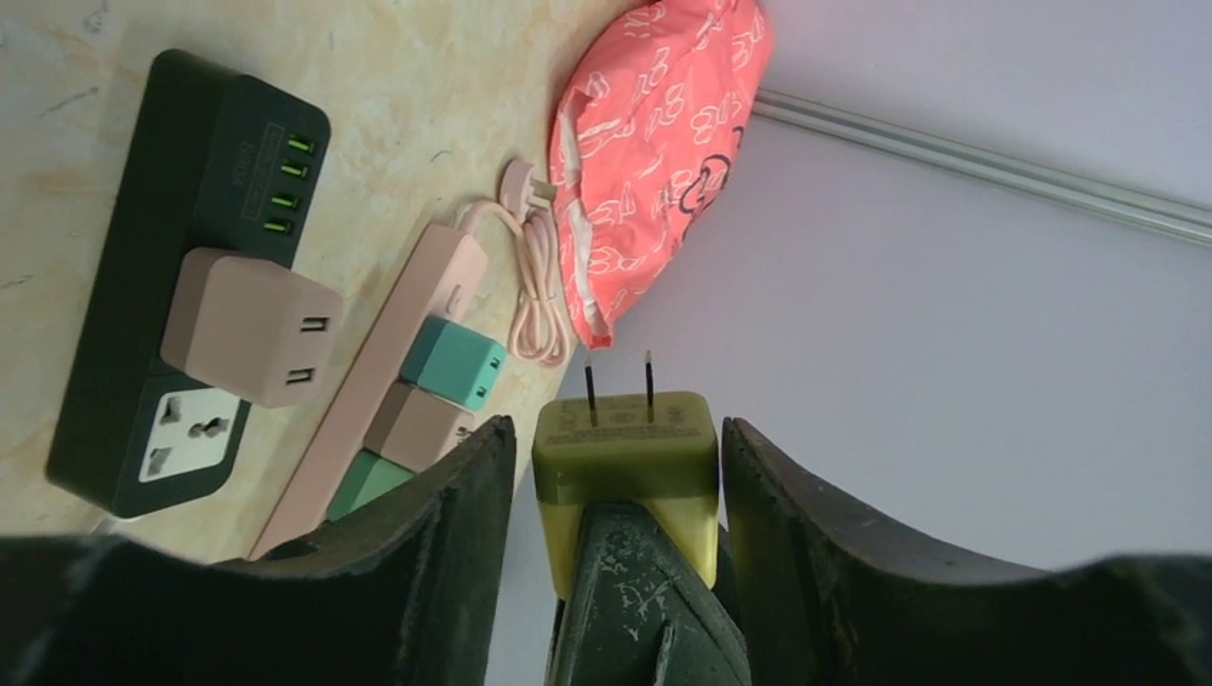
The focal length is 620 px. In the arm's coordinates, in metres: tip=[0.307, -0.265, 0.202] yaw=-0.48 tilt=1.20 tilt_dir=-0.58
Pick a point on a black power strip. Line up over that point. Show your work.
Black power strip: pixel (186, 187)
Spot straight below the gripper: (58, 224)
Error right in the picture ≈ 0.026 m
Error up in the picture ≈ 0.002 m
Picture right, in the arm's axes = (cos(yaw), sin(yaw)) = (cos(-0.48), sin(-0.48)) = (0.887, -0.462)
Picture up, in the arm's axes = (-sin(yaw), cos(yaw)) = (0.462, 0.887)
Move = error right · picture right + error up · picture up = 0.026 · (0.887, -0.462) + 0.002 · (0.462, 0.887) = (0.024, -0.010) m
Target = tip + move = (0.307, -0.265) + (0.024, -0.010) = (0.331, -0.275) m
Length of the move = √(0.024² + (-0.010)²) = 0.026 m
Lined up already (within 0.02 m)? 0.026 ≥ 0.02, so no
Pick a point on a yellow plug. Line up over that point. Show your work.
Yellow plug: pixel (625, 455)
Spot straight below the gripper: (58, 224)
Error right in the picture ≈ -0.012 m, ignoring height (the point only appears right of the landing spot because of the viewpoint)
Error up in the picture ≈ 0.013 m, ignoring height (the point only appears below the landing spot because of the viewpoint)
Picture right, in the arm's axes = (cos(yaw), sin(yaw)) = (cos(-0.48), sin(-0.48)) = (0.887, -0.462)
Picture up, in the arm's axes = (-sin(yaw), cos(yaw)) = (0.462, 0.887)
Move = error right · picture right + error up · picture up = -0.012 · (0.887, -0.462) + 0.013 · (0.462, 0.887) = (-0.005, 0.017) m
Target = tip + move = (0.307, -0.265) + (-0.005, 0.017) = (0.302, -0.248) m
Length of the move = √((-0.005)² + 0.017²) = 0.018 m
Lined up already (within 0.02 m)? 0.018 < 0.02, so yes
